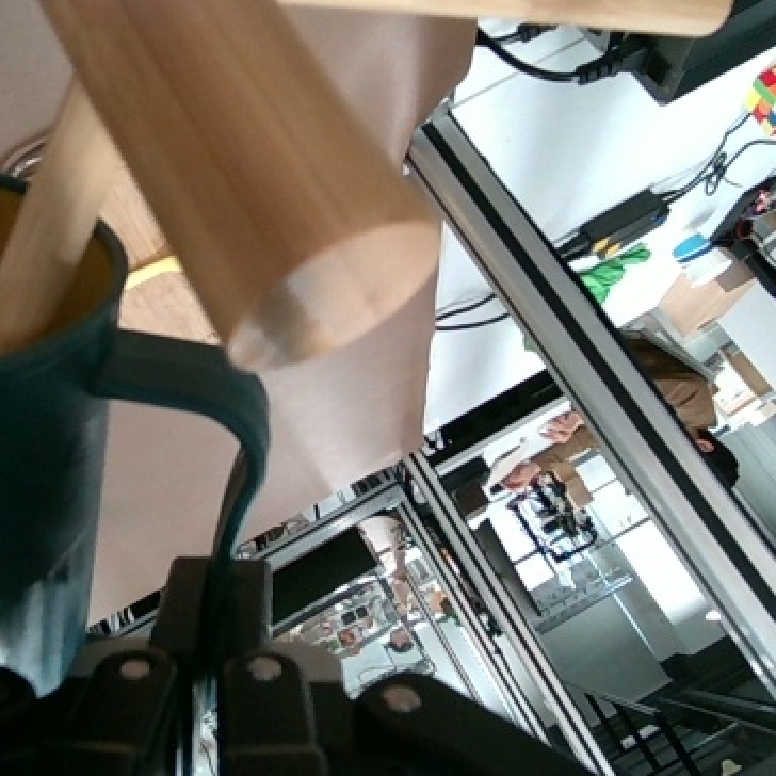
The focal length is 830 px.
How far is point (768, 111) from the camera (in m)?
0.965
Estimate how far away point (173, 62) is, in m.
0.080
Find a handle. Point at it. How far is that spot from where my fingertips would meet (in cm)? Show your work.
Where the fingertips would meet: at (218, 635), depth ≈ 16.4 cm
Handle: at (299, 233), depth ≈ 7.2 cm
Forward = object depth - fingertip depth = 7.2 - 16.4 = -9.2 cm
Right of the fingertips ≈ 1.3 cm
Down from the fingertips ≈ -7.0 cm
Distance = √(forward² + right² + down²) = √((-9.2)² + 1.3² + (-7.0)²) = 11.6 cm
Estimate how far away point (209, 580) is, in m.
0.147
